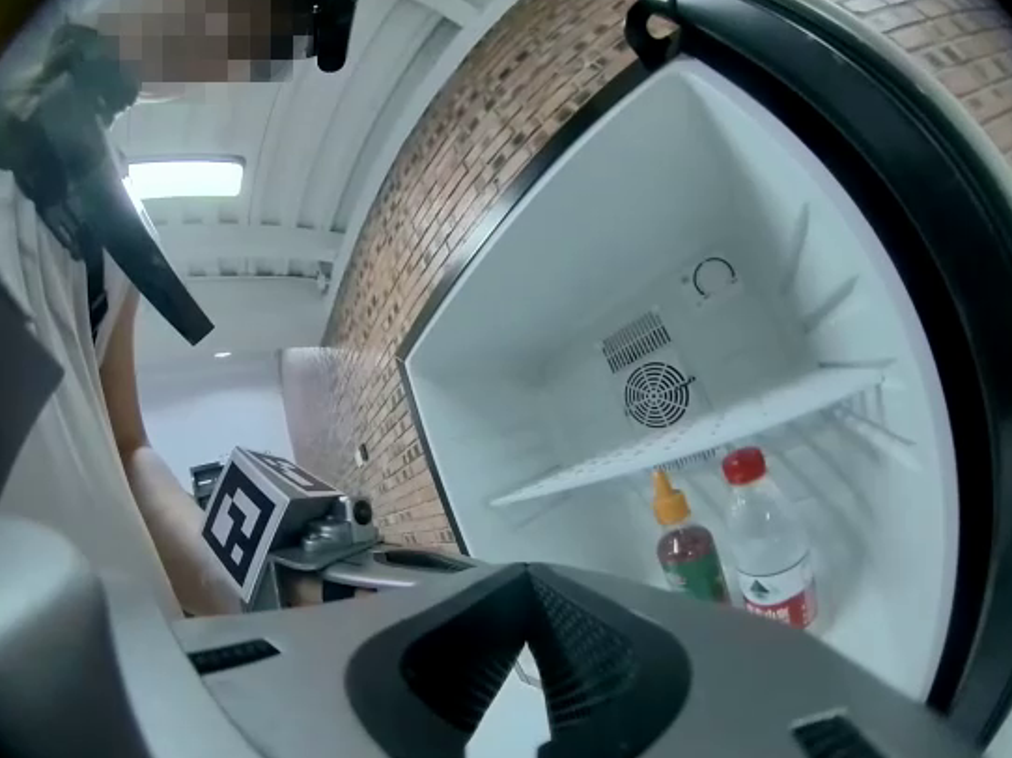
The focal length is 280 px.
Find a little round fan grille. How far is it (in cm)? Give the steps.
Position in the image: (656, 389)
Edge pixels: (626, 392), (688, 397)
Apparent span = sqrt((688 - 626)^2 + (397 - 392)^2) = 62 px
Real span ≈ 7.5 cm
Depth = focal length * real span / apparent span = 280 * 7.5 / 62 = 33.9 cm
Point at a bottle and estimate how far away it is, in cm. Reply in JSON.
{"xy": [689, 561], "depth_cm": 21.6}
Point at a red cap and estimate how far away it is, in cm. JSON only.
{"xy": [744, 465], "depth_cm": 17.1}
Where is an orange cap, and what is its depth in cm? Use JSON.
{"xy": [669, 501], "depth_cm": 23.0}
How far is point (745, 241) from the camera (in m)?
0.217
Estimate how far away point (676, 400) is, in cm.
30.8
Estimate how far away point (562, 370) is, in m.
0.421
